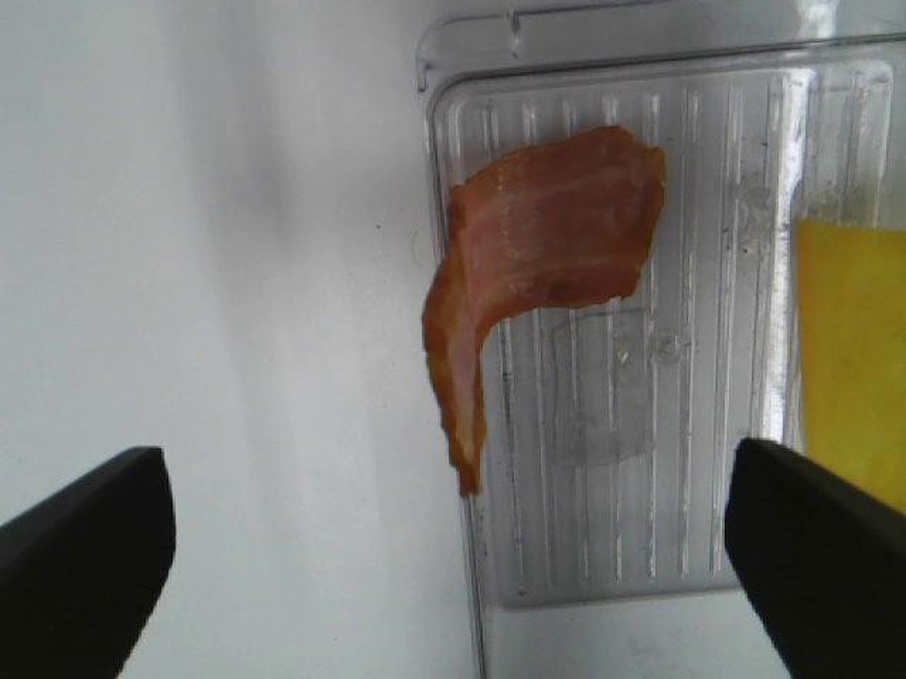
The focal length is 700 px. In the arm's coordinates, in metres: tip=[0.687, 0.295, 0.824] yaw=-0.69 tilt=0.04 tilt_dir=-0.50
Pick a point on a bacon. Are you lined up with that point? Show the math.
Bacon: pixel (552, 227)
Going straight down, the gripper lands at: (449, 485)
Gap right in the picture ≈ 0.033 m
Gap up in the picture ≈ 0.025 m
Picture right, in the arm's axes = (cos(yaw), sin(yaw)) = (cos(-0.69), sin(-0.69)) = (0.771, -0.637)
Picture up, in the arm's axes = (-sin(yaw), cos(yaw)) = (0.637, 0.771)
Move = gap right × picture right + gap up × picture up = 0.033 × (0.771, -0.637) + 0.025 × (0.637, 0.771) = (0.041, -0.002) m
Target = tip + move = (0.687, 0.295) + (0.041, -0.002) = (0.728, 0.293) m
Length of the move = √(0.041² + (-0.002)²) = 0.041 m
Lined up (within 0.02 m)? 0.041 ≥ 0.02, so no
